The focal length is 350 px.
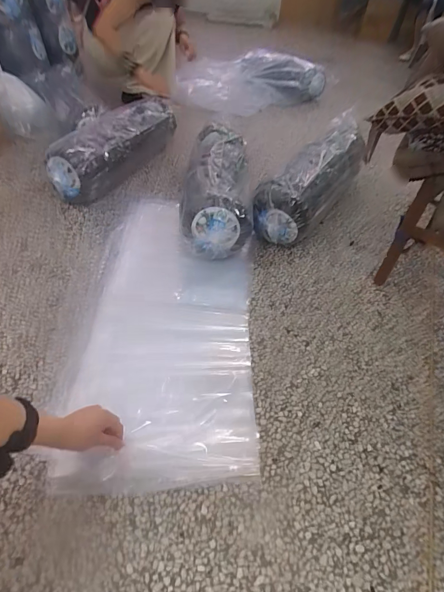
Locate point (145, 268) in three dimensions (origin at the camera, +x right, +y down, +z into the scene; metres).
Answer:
(-0.207, -0.075, 0.939)

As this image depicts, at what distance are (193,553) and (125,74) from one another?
1767 millimetres

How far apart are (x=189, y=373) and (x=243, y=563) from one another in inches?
12.85

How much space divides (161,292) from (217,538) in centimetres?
52.7

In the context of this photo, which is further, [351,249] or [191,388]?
[351,249]

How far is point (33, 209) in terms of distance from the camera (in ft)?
3.587

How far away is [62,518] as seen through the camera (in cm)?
53.9

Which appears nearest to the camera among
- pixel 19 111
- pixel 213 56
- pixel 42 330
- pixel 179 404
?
pixel 179 404

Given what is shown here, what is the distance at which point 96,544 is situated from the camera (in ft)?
1.705

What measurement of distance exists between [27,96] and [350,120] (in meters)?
1.269

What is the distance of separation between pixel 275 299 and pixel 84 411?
512 millimetres

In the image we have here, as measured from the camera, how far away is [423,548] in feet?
1.731

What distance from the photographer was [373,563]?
51.2 cm

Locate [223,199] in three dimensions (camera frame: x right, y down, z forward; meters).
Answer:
(0.003, -0.234, 0.845)

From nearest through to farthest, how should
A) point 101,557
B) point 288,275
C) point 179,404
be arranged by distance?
point 101,557 → point 179,404 → point 288,275

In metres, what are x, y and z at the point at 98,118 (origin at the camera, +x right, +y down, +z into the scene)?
(-0.453, -0.651, 1.278)

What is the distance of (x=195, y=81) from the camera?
6.020ft

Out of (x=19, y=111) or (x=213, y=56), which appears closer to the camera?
(x=19, y=111)

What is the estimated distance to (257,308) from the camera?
855 millimetres

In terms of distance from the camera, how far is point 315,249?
103.3 centimetres

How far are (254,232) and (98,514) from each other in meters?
0.786

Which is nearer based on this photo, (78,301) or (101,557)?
(101,557)

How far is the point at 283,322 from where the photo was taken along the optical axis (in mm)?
831
